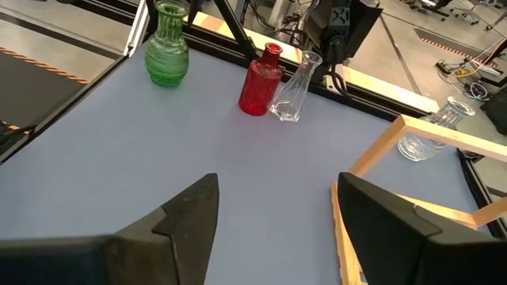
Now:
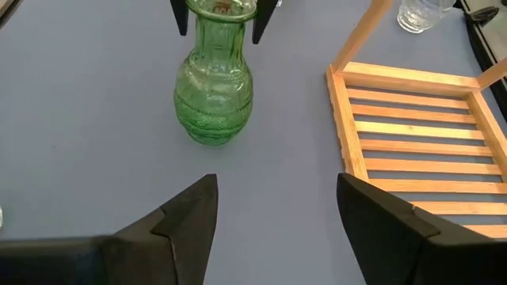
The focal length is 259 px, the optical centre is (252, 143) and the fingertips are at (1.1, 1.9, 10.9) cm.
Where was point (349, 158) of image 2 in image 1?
[347, 281]
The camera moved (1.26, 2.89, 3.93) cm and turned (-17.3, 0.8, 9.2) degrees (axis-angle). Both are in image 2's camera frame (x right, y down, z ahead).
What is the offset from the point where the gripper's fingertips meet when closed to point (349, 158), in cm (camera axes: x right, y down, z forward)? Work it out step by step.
In image 1: (347, 281)
Lens distortion: small
Without the rotation = (347, 281) rotated by (17.3, -0.8, -9.2) degrees = (347, 178)
Parallax in y = 178 - 158 = 20 px
Pixels from centre = 178 - 143 = 35 px
Depth = (focal length * move down - pixels from centre * move ahead) / parallax = (259 * 2.89 - 35 * 3.93) / 20 = (748.51 - 137.55) / 20 = 610.96 / 20 = 30.5 cm
Right of the camera = (x - centre x) * depth / focal length = (349 - 252) * 30.5 / 259 = 11.4 cm
Down from the camera = (y - centre y) * depth / focal length = (158 - 143) * 30.5 / 259 = 1.8 cm
From the fingertips = (right, down, depth) - fingertips = (11.4, 1.8, 30.5) - (1.1, 1.9, 10.9) = (10.3, -0.1, 19.6) cm
Between the fingers? no
